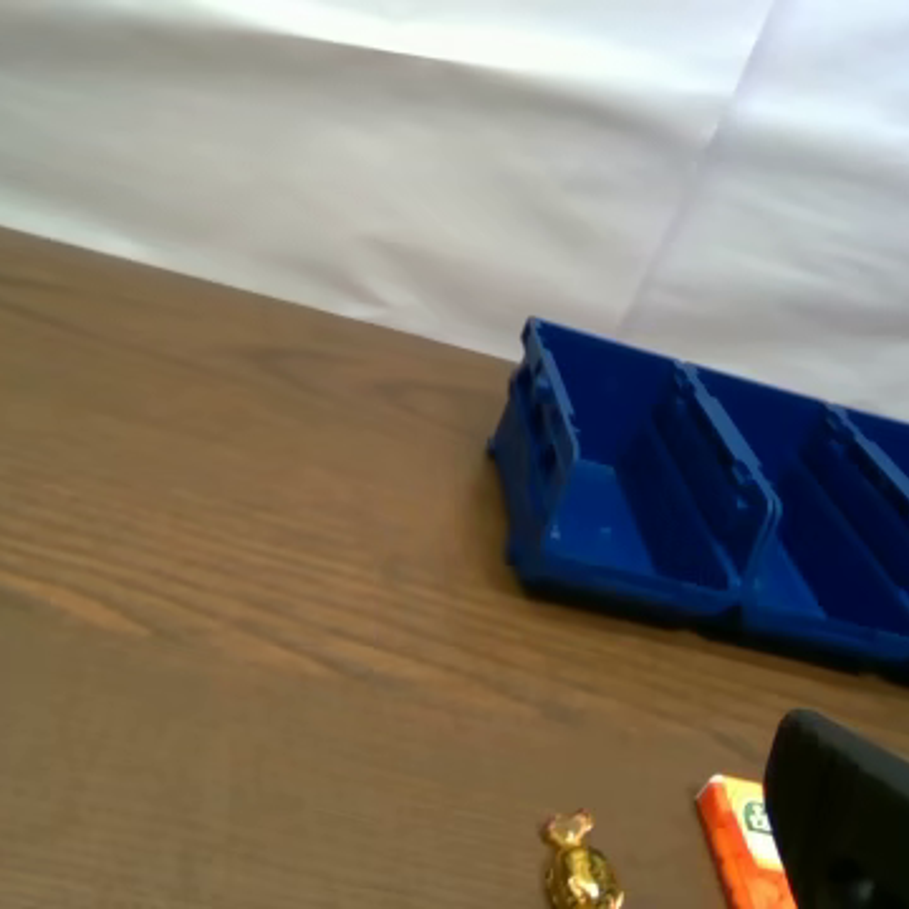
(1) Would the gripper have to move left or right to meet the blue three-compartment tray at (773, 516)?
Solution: Right
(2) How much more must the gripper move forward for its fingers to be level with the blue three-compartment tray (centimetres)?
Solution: 25 cm
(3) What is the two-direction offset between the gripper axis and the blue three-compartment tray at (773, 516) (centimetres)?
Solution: Right: 17 cm, down: 11 cm
